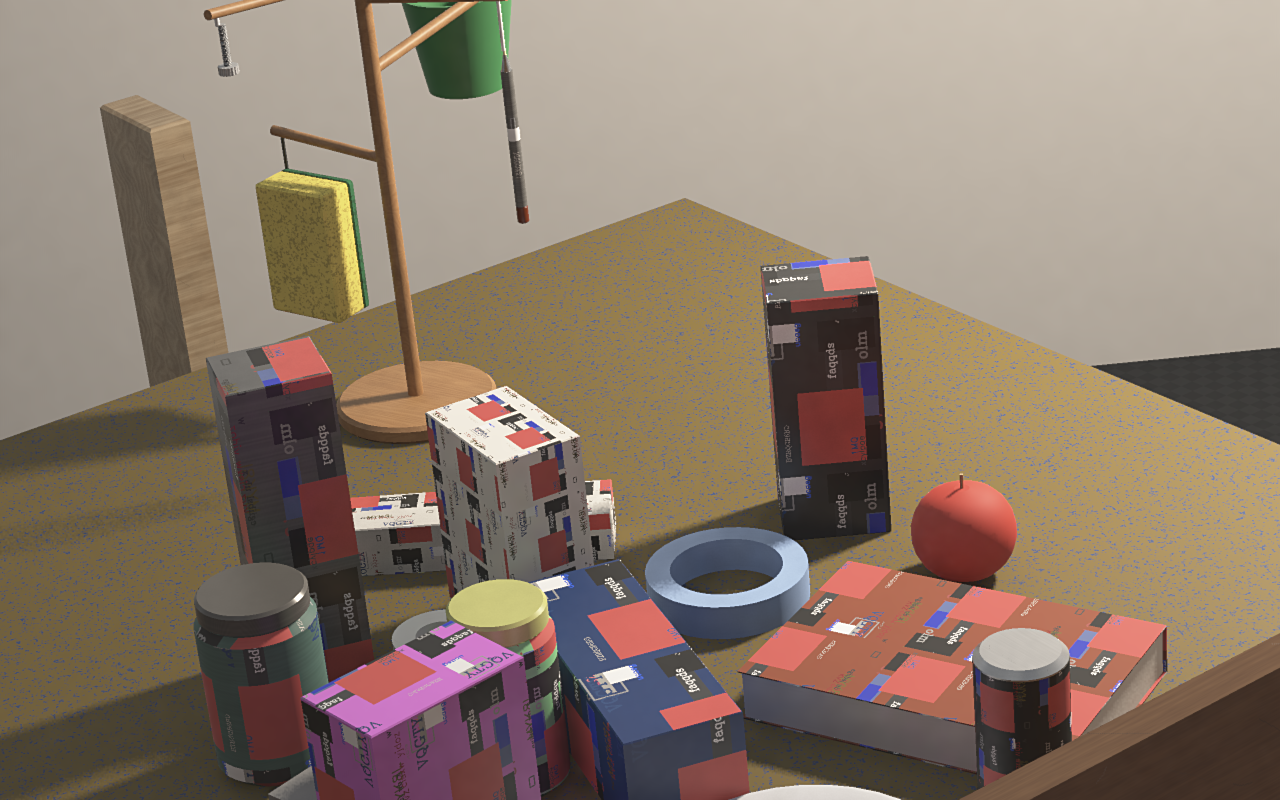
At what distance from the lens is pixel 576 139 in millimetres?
4073

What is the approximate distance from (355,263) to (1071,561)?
610 mm

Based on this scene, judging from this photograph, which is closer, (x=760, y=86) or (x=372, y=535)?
(x=372, y=535)

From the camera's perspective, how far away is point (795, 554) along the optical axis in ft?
6.22

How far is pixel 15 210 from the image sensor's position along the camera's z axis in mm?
4083

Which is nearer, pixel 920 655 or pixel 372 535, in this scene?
pixel 920 655

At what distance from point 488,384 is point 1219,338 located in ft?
7.46

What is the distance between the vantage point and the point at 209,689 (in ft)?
5.65

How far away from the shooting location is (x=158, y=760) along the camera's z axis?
177.9 cm

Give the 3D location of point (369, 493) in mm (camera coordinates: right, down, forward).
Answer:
(-199, 69, 2087)

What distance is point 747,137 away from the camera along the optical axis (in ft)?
13.39

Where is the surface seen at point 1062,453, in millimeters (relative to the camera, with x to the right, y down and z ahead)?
(306, 39, 2048)

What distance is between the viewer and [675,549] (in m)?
1.92

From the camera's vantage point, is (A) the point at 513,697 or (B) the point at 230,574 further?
(B) the point at 230,574

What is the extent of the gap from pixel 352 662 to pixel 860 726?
1.127 feet

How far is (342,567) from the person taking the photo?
71.21 inches

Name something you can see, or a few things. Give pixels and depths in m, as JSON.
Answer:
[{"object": "pen", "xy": [514, 141], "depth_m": 2.039}]

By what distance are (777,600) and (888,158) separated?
2321mm
